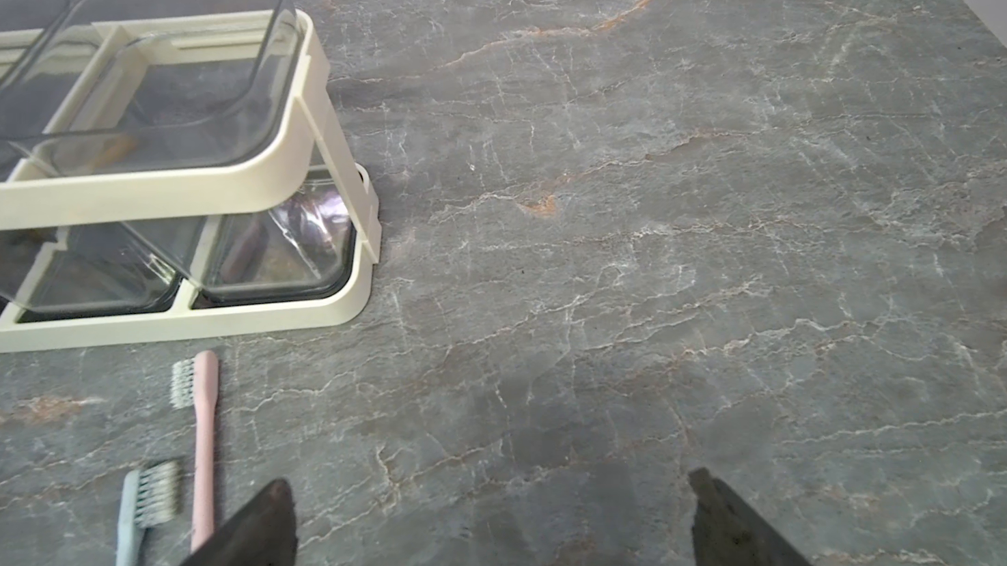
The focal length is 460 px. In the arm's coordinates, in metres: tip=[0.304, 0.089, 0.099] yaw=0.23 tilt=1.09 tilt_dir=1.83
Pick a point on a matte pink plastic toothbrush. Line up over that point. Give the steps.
Matte pink plastic toothbrush: pixel (193, 372)
Where the gripper would land: (507, 552)
Error right in the image: about -0.135 m
Error up in the image: about 0.060 m
Image right, in the arm's axes = (cos(yaw), sin(yaw)) = (cos(0.23), sin(0.23)) = (0.974, 0.228)
Image up, in the arm's axes = (-sin(yaw), cos(yaw)) = (-0.228, 0.974)
Move = error right * image right + error up * image up = -0.135 * (0.974, 0.228) + 0.060 * (-0.228, 0.974) = (-0.145, 0.028) m
Target = tip + move = (0.304, 0.089) + (-0.145, 0.028) = (0.159, 0.117) m
Distance to move = sqrt((-0.145)^2 + 0.028^2) = 0.148 m
Lined up before moving (within 0.02 m)? 0.148 >= 0.02, so no
